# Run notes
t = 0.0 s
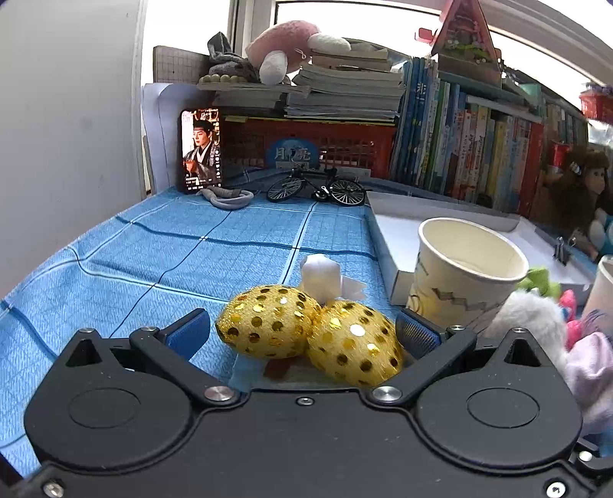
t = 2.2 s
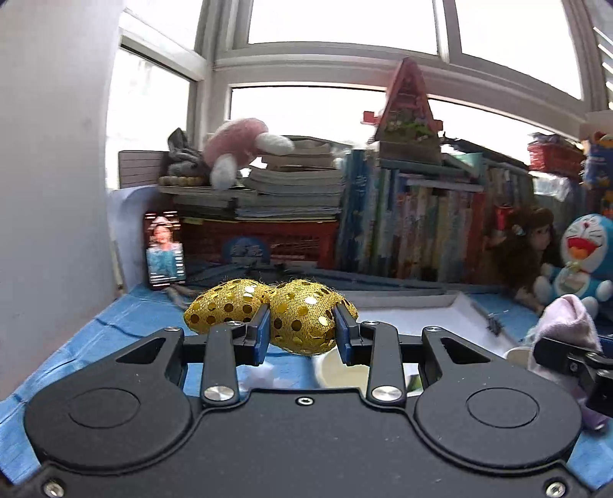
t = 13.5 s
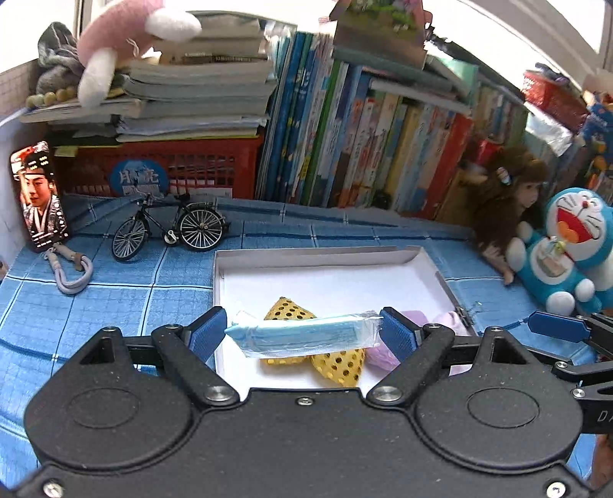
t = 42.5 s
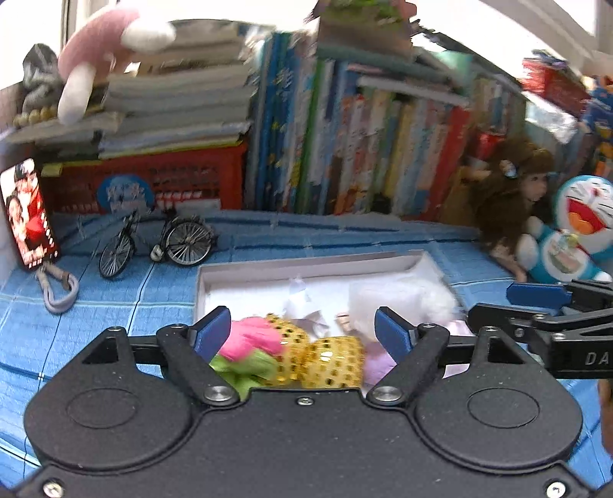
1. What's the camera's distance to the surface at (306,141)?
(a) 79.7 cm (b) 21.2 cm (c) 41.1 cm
(c) 41.1 cm
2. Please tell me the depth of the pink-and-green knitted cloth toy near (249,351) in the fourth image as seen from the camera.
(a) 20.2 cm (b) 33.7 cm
(a) 20.2 cm
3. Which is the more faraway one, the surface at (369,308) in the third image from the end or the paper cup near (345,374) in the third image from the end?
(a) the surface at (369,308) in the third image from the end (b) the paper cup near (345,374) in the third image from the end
(a) the surface at (369,308) in the third image from the end
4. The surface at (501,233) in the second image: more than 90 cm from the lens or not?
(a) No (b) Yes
(a) No
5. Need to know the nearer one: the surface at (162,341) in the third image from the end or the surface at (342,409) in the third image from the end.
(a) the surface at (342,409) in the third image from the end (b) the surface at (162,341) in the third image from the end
(a) the surface at (342,409) in the third image from the end
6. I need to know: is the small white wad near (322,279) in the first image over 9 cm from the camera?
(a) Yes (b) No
(a) Yes
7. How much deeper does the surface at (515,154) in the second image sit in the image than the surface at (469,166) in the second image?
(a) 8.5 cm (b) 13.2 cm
(b) 13.2 cm
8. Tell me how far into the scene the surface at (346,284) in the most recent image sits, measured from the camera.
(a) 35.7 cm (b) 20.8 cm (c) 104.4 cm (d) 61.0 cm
(a) 35.7 cm
